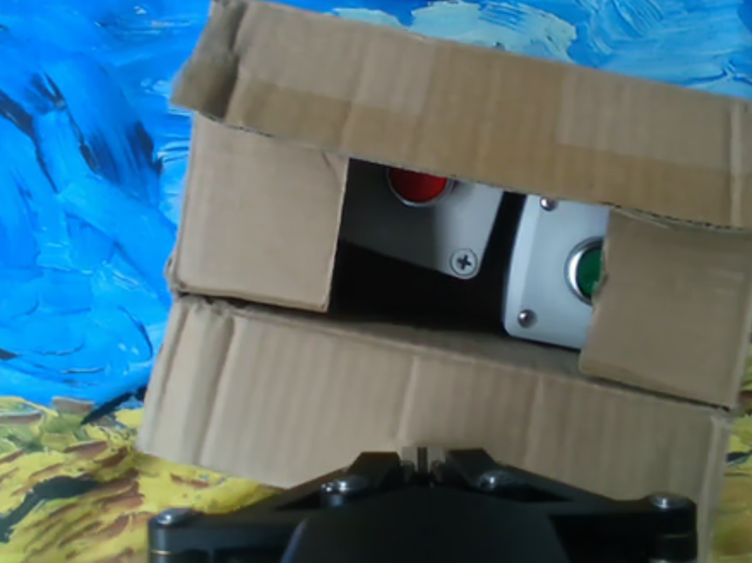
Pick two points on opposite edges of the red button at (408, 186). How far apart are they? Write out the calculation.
Physical span ≈ 2.3 cm
Opposite edges: (388, 183), (442, 193)
Apparent span = √((442 − 388)² + (193 − 183)²) = 55 px
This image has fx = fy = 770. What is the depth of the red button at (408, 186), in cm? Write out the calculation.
Depth = focal length × physical span ÷ apparent span = 770 × 2.3 ÷ 55 = 32.2 cm
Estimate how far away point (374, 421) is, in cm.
27.3
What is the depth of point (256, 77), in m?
0.256
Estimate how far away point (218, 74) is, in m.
0.252
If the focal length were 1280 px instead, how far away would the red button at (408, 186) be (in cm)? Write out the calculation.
Depth = focal length × physical span ÷ apparent span = 1280 × 2.3 ÷ 55 = 53.5 cm
